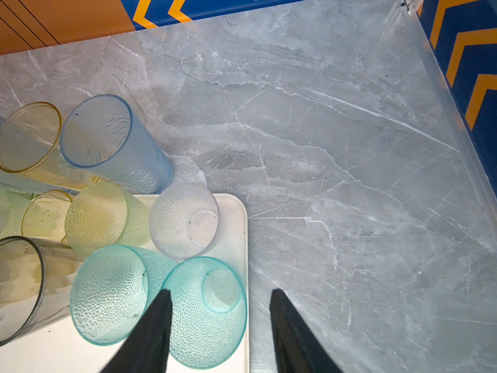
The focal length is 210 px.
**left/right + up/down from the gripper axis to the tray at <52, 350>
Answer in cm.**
left 23.8 cm and down 24.3 cm

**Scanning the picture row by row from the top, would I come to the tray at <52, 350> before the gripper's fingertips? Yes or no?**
no

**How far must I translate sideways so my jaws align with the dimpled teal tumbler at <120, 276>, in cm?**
left 12.6 cm

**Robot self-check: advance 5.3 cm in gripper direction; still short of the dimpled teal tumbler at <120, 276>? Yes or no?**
yes

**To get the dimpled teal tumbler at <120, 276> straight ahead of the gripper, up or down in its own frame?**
down

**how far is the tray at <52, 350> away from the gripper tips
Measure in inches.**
14.0 in

